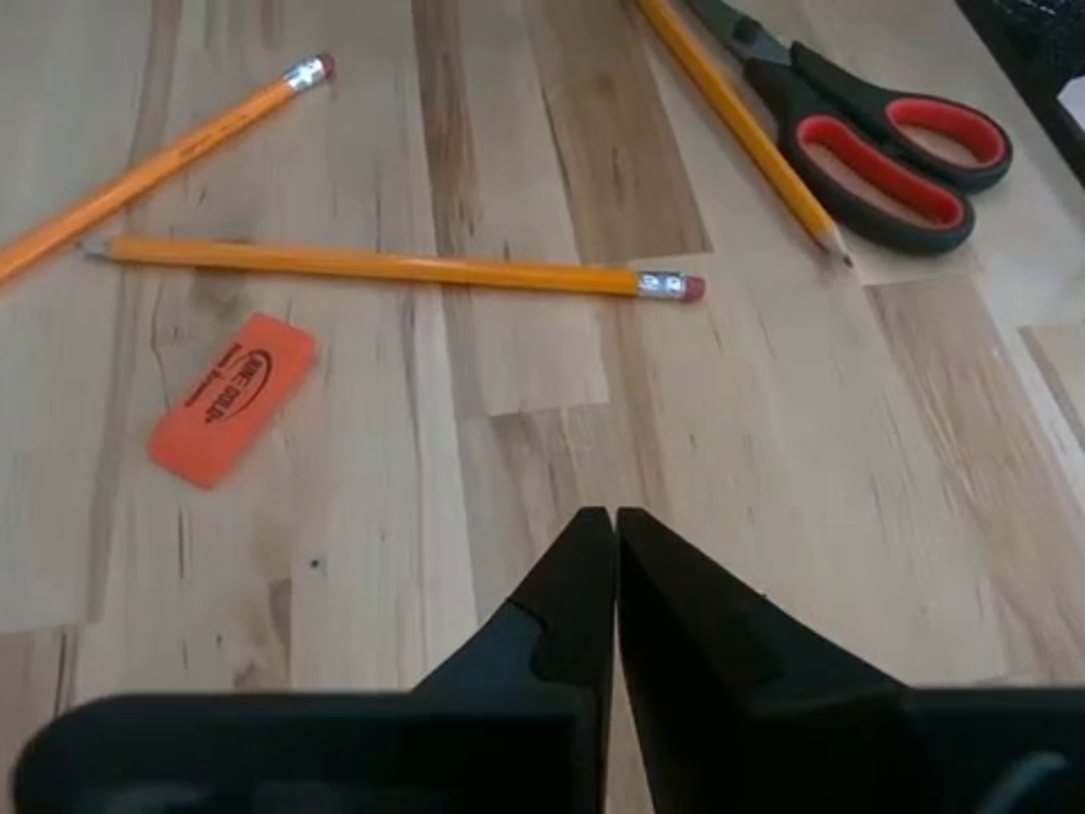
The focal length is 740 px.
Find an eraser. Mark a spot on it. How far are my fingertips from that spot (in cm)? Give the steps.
Where the fingertips would meet: pixel (623, 533), depth: about 10.9 cm
Eraser: pixel (233, 396), depth: about 19.6 cm
Forward = object depth - fingertip depth = 19.6 - 10.9 = 8.7 cm
Right of the fingertips: about -9.6 cm
Down from the fingertips: about -2.2 cm
Straight-line distance = sqrt(forward^2 + right^2 + down^2) = sqrt(8.7^2 + (-9.6)^2 + (-2.2)^2) = 13.1 cm
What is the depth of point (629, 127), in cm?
25.8
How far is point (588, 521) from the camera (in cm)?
10.1
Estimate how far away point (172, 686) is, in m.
0.165
